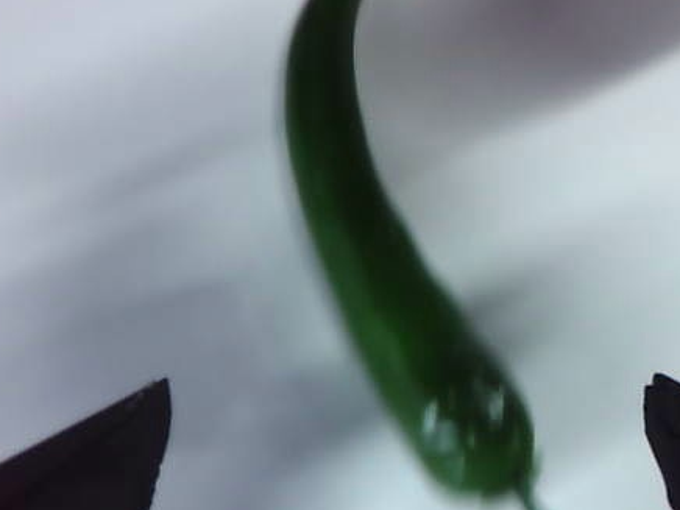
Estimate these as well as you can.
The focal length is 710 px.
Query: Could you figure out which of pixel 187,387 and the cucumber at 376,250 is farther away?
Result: Comparing how far pixel 187,387 and the cucumber at 376,250 are from the camera, the farther is pixel 187,387.
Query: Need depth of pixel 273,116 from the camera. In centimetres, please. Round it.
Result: Relative to the camera, pixel 273,116 sits at a depth of 21 cm.
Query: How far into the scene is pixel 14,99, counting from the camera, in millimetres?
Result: The camera is separated from pixel 14,99 by 214 mm.
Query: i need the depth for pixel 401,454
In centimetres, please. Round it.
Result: The distance between the lens and pixel 401,454 is 21 cm.
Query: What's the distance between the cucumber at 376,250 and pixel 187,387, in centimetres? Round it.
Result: Taking depth into account, the cucumber at 376,250 and pixel 187,387 are 8 cm apart.
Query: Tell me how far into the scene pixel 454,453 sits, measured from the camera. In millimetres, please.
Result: In this image, the depth of pixel 454,453 is roughly 158 mm.
